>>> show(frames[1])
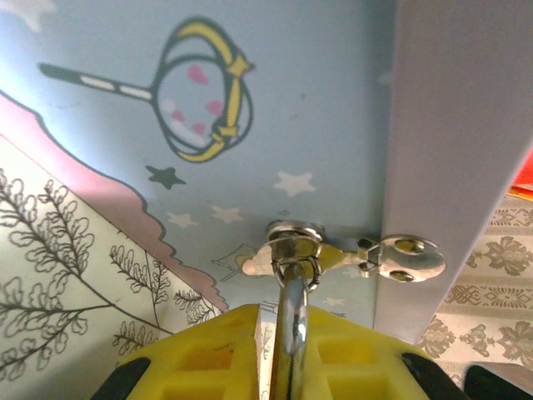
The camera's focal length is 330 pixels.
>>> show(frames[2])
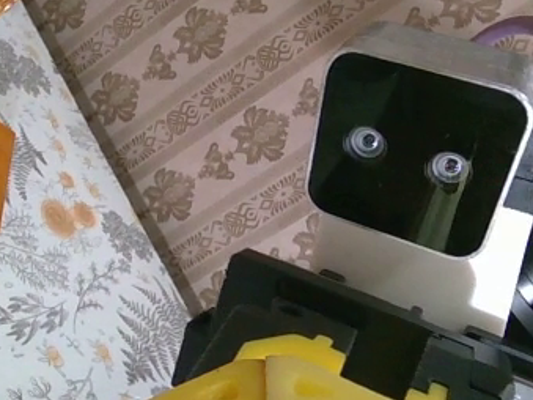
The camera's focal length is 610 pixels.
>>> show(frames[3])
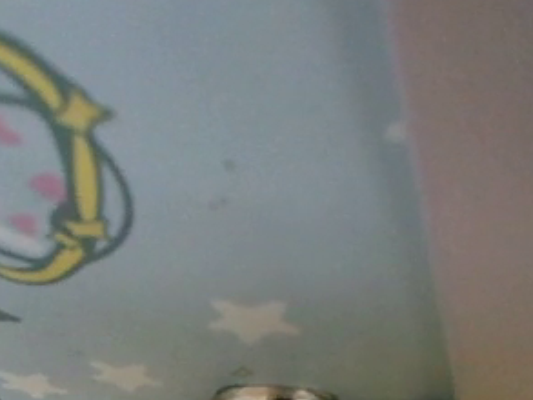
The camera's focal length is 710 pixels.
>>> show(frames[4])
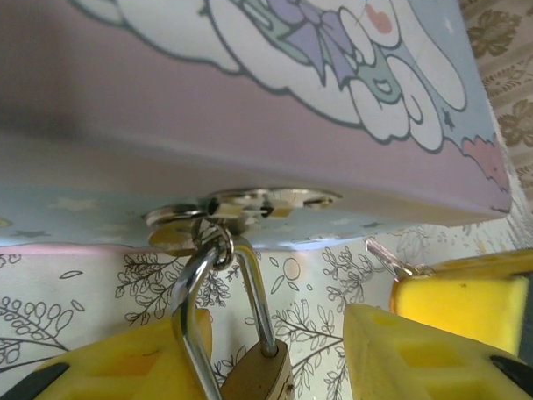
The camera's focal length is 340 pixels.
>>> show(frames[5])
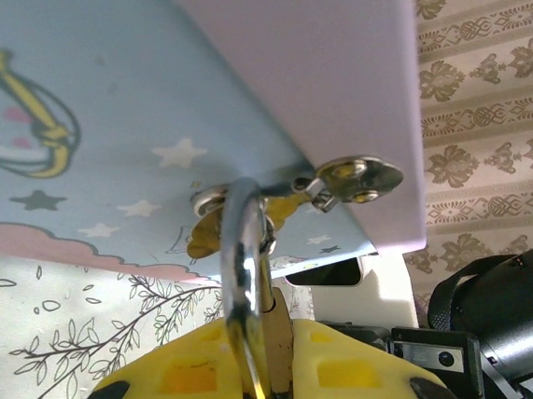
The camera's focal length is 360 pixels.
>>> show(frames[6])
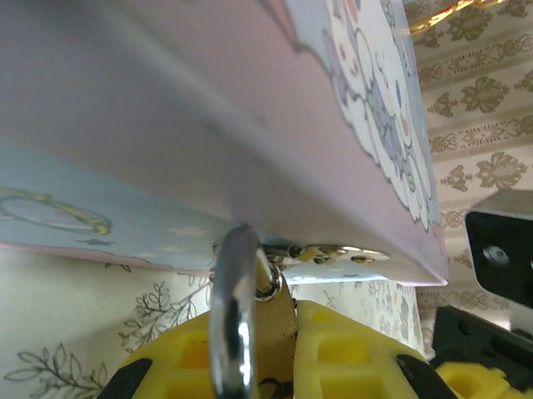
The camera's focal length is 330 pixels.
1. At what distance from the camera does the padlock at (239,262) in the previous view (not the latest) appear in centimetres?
6.1 cm
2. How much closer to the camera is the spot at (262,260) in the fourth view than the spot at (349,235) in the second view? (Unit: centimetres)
3.4 cm
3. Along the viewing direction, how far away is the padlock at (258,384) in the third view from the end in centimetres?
9.3 cm
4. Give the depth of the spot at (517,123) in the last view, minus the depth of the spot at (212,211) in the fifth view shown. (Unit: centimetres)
46.6 cm
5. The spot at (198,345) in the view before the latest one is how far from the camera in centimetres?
7.7 cm
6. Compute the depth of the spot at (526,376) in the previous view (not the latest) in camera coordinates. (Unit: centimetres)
18.5 cm
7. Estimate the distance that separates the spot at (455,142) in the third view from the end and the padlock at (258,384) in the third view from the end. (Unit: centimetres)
7.9 cm
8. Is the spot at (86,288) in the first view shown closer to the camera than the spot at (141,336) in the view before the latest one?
Yes
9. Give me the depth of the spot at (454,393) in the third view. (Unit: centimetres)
7.0 cm
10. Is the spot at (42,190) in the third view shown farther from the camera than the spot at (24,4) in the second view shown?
No
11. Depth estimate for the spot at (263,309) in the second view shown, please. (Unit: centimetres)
15.1 cm
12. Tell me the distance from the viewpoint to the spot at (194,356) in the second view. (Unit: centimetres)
16.1 cm
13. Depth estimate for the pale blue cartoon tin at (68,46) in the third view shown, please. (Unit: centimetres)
4.3 cm
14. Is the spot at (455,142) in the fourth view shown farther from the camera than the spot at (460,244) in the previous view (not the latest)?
No
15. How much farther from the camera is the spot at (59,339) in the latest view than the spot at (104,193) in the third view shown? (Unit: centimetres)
2.3 cm
